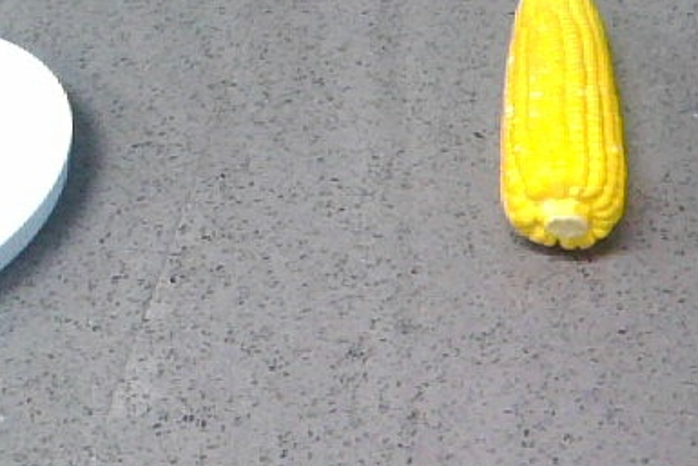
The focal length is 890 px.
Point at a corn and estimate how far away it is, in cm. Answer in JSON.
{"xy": [562, 104], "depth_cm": 36.7}
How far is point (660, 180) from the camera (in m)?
0.404
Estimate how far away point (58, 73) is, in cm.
43.5
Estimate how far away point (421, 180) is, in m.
0.399
